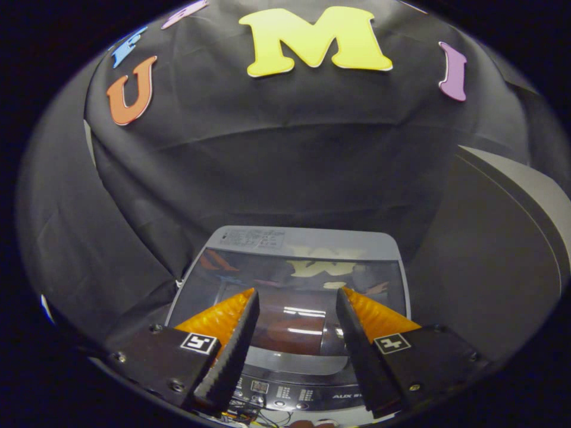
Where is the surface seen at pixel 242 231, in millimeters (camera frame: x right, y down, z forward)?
(-85, 39, 369)

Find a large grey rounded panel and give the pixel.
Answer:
(540, 202)

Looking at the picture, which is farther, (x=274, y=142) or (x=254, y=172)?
(x=254, y=172)

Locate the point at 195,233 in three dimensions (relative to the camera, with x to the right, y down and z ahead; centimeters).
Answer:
(-44.3, 10.6, 86.2)

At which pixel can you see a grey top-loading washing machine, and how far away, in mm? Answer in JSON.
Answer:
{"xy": [296, 238], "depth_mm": 332}

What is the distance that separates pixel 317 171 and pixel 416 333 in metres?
0.52

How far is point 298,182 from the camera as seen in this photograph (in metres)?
0.57

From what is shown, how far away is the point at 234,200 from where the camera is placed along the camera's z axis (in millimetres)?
668

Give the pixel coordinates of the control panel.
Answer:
[296,392]

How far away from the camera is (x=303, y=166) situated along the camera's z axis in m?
0.53

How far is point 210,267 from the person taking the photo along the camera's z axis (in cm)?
32.9

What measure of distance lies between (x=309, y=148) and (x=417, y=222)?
0.50 metres

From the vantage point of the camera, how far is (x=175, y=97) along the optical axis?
15.73 inches

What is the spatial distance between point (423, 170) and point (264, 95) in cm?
51.6

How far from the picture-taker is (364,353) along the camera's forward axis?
0.196 feet

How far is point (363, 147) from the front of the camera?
45.5cm

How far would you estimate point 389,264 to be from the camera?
0.27 metres

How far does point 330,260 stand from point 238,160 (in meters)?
0.43

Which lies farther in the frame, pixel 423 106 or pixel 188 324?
pixel 423 106

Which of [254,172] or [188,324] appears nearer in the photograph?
[188,324]
